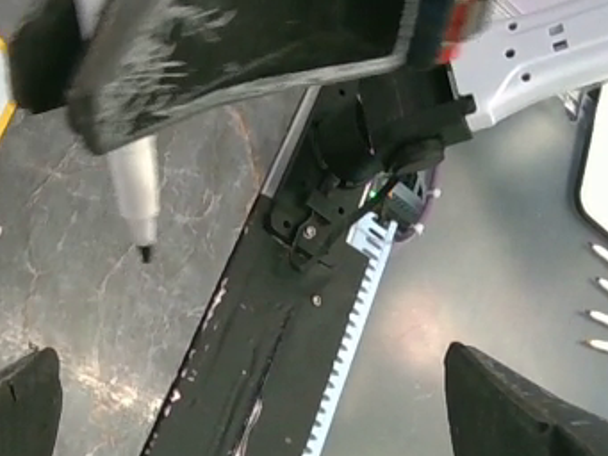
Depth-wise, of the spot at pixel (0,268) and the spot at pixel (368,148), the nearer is the spot at pixel (0,268).
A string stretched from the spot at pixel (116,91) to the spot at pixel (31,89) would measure 2 cm.
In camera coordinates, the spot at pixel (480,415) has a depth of 12 cm.
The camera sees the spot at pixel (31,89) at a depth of 12 cm.
